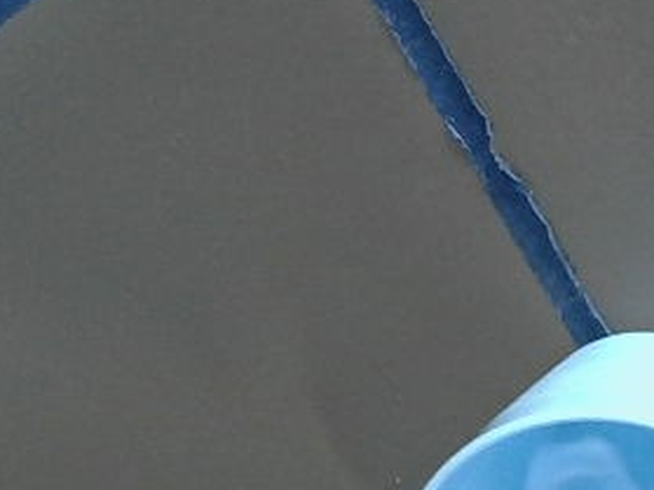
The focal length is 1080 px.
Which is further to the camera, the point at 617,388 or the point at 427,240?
the point at 427,240

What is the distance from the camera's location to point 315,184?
0.898ft

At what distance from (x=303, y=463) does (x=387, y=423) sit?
2.7 cm

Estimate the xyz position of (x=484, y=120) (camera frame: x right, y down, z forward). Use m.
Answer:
(0.037, -0.030, 0.254)

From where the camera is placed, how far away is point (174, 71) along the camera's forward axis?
0.282 meters

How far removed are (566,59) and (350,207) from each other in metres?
0.065

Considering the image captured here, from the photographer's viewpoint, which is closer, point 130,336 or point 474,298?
point 474,298

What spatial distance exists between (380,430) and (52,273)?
3.97 inches

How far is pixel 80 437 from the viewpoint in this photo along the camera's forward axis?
316mm

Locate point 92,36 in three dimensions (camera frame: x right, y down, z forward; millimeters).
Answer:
(-61, -55, 288)

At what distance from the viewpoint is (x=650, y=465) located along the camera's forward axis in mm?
247

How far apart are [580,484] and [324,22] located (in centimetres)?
12.6

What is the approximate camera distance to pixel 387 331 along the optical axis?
0.275 m

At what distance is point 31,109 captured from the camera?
0.982 feet

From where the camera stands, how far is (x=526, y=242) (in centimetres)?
25.7

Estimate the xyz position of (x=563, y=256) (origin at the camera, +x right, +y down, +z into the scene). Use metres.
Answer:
(0.056, 0.003, 0.253)

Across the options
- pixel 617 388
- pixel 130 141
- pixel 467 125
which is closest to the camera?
pixel 617 388

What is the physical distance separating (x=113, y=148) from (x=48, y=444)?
0.089 metres

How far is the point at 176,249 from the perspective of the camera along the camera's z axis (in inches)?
11.51

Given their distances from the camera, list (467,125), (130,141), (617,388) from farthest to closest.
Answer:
(130,141) > (467,125) > (617,388)

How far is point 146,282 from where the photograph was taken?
0.298 m

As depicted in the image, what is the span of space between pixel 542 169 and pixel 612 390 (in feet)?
0.242

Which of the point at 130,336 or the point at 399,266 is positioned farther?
the point at 130,336
